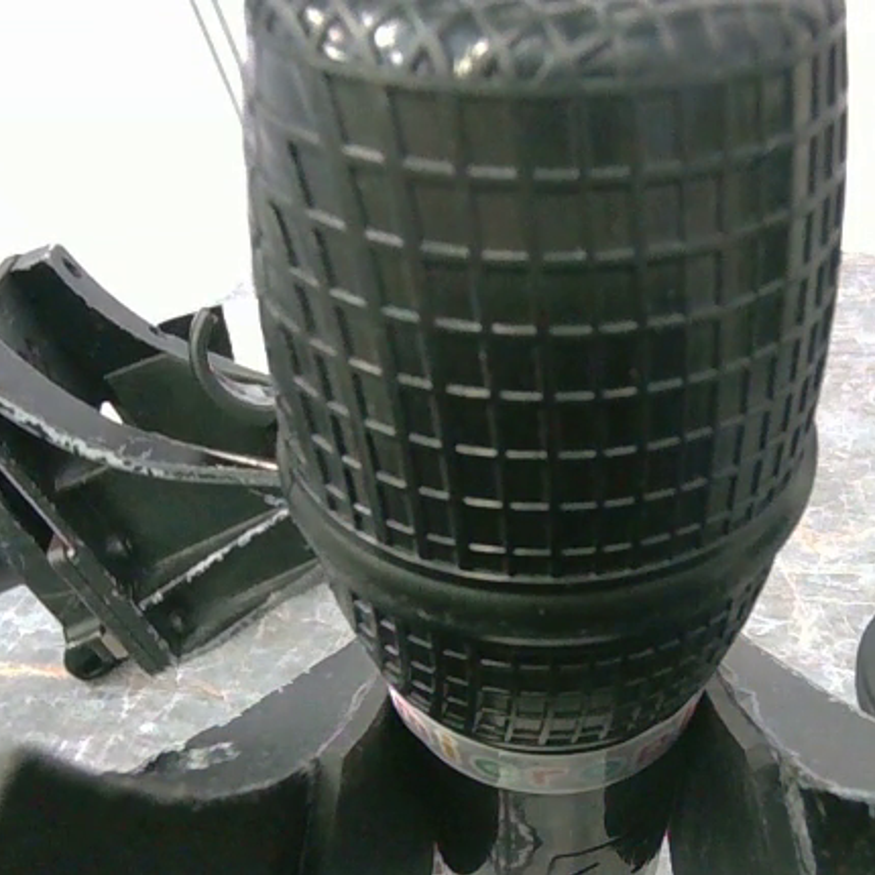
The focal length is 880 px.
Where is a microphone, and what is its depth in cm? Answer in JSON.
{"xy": [550, 171], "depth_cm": 5.2}
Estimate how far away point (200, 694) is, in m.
0.458
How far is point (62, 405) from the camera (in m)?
0.213
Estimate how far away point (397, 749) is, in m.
0.096
